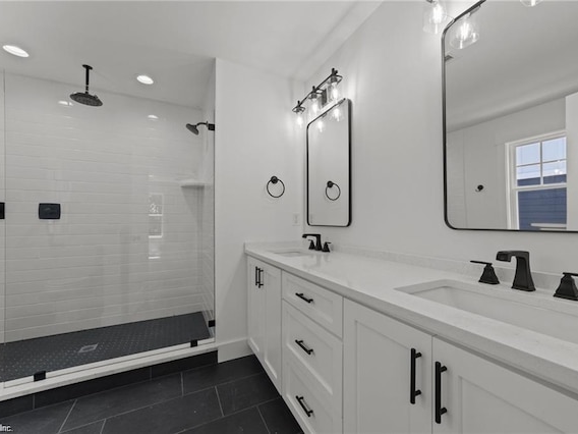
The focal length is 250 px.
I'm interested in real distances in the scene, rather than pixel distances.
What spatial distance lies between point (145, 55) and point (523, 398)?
9.25 feet

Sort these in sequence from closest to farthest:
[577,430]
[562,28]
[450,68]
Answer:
[577,430] → [562,28] → [450,68]

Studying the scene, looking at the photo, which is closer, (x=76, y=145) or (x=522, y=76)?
(x=522, y=76)

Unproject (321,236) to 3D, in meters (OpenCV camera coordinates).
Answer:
(0.29, 0.17, 2.17)

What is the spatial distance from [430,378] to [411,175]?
1045mm

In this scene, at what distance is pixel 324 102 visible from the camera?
2014 millimetres

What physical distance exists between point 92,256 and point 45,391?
1272mm

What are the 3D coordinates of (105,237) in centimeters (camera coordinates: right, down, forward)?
(-186, 21, 265)

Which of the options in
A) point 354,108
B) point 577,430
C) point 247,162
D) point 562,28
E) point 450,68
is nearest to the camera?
point 577,430

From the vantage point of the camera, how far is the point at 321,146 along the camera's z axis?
2149 mm

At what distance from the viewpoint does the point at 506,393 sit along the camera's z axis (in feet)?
1.58

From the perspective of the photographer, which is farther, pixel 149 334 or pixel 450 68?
pixel 149 334

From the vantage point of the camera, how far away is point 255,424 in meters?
1.40

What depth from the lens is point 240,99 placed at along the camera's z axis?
2.22 metres

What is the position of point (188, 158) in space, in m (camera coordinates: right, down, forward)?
(-1.10, -0.65, 2.84)

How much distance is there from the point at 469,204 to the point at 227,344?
1982 millimetres

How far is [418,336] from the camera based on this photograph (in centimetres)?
66

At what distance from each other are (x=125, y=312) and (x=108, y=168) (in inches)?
58.1

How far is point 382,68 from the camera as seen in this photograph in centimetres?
157

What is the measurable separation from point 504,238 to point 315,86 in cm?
190

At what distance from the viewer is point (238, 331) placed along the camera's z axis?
7.07ft

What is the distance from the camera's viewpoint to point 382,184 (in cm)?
158
